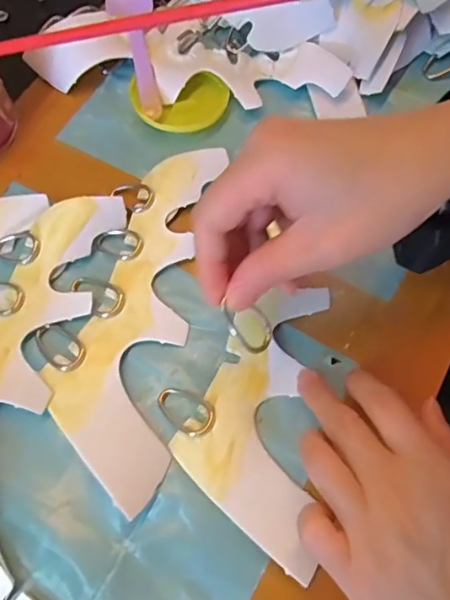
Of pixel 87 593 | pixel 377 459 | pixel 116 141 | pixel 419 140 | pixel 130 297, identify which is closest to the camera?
pixel 419 140

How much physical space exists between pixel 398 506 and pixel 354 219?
123mm

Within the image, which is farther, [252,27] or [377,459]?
[252,27]

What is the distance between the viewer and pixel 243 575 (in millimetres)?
264

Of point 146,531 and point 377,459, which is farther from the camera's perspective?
point 146,531

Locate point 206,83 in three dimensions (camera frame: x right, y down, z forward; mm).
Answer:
(-12, -148, 352)

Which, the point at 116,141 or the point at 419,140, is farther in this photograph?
the point at 116,141

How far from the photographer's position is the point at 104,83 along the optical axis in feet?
1.21

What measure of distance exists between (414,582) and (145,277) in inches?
8.02

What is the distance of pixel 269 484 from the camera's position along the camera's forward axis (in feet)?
0.88

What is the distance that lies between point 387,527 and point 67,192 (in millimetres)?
262

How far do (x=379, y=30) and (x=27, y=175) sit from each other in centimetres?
25.1

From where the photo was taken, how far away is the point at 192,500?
0.27 m

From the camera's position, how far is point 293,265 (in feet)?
0.73

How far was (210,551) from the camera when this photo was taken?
10.50 inches

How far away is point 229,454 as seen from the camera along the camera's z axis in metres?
0.27

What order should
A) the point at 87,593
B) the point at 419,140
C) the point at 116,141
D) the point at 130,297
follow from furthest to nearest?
the point at 116,141, the point at 130,297, the point at 87,593, the point at 419,140

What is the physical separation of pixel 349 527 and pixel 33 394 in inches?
6.81

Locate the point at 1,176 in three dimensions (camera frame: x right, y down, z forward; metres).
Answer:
(-0.143, -0.079, 0.338)

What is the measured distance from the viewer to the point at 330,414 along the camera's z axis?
258 millimetres

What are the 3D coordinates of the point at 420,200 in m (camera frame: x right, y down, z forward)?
(0.078, -0.040, 0.205)

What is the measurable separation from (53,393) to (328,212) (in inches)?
7.03

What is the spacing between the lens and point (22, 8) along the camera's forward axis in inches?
15.37
